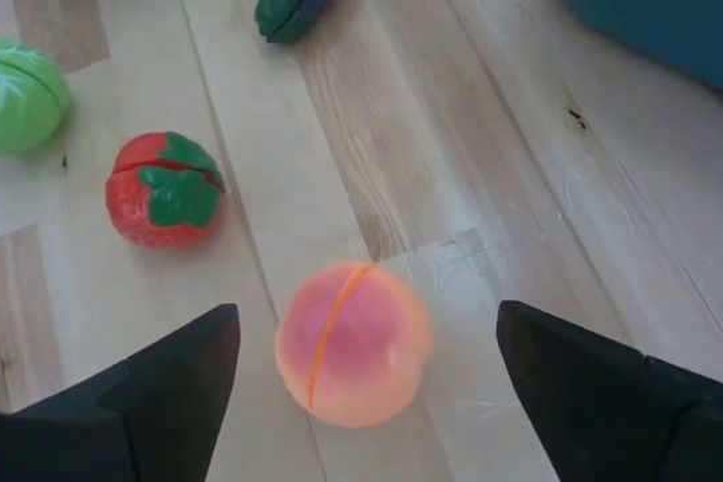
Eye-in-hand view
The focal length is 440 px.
Suppose someone mistakenly exchanged the positions of the pink peach and the red strawberry at pixel [164, 190]. Would the red strawberry at pixel [164, 190] end up on the right or left of the pink peach from this camera's view? Return JSON. Answer: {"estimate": "right"}
Starting a slow downward pan at the top of the picture, which would a viewer see before the other: the red strawberry at pixel [164, 190] or the pink peach? Return JSON. Answer: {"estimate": "the red strawberry"}
To carry the pink peach over to the red strawberry at pixel [164, 190], should the arm head toward the left side of the frame? Return JSON. Answer: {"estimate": "yes"}
After a quarter turn clockwise of the image, which of the pink peach or the red strawberry at pixel [164, 190] lies closer to the right edge? Return JSON. Answer: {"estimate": "the red strawberry"}
